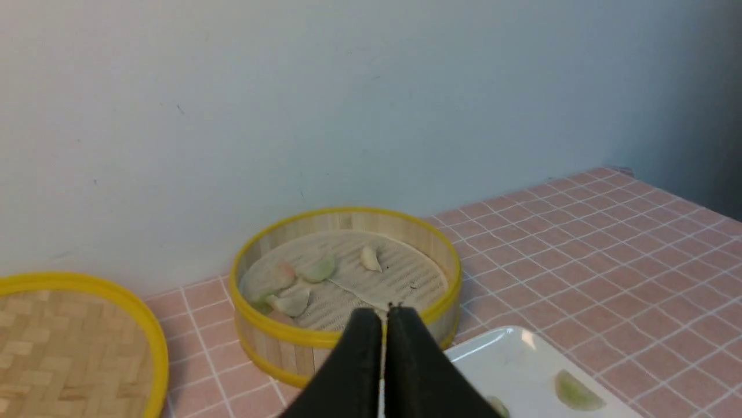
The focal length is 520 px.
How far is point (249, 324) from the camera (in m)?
0.52
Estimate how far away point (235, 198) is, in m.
0.66
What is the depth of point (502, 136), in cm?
83.6
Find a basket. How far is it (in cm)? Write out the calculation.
Location: (418, 279)
Endpoints: (235, 318), (457, 257)
Span in pixels = sqrt((457 - 235)^2 + (318 - 257)^2) = 230 px
Actual span: about 25.6 cm
Depth = focal length * actual span / span in pixels = 520 * 25.6 / 230 = 57.9 cm
